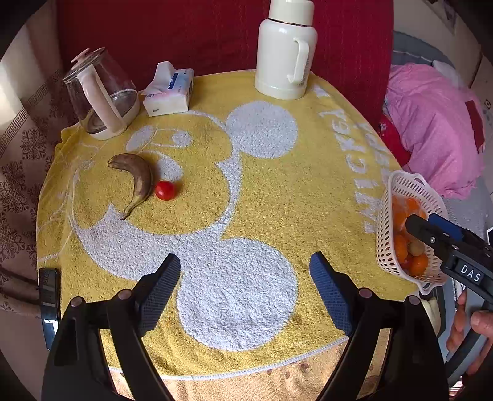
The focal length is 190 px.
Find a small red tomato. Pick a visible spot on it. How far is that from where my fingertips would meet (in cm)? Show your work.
Where the fingertips would meet: at (244, 253), depth ≈ 13.1 cm
Small red tomato: at (165, 188), depth ≈ 25.0 cm
Ahead = object depth - fingertip depth = 25.0 - 13.1 = 11.9 cm
Right of the fingertips ≈ -11.1 cm
Down from the fingertips ≈ -5.6 cm
Straight-line distance = sqrt(ahead^2 + right^2 + down^2) = sqrt(11.9^2 + (-11.1)^2 + (-5.6)^2) = 17.2 cm
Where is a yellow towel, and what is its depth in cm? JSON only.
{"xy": [278, 181], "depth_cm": 28.0}
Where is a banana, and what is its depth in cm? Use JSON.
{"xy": [132, 163], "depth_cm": 26.1}
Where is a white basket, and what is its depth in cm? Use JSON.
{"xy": [404, 184], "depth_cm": 22.2}
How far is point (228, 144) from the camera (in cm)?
30.6
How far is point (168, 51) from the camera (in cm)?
55.7
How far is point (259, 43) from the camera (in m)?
0.289
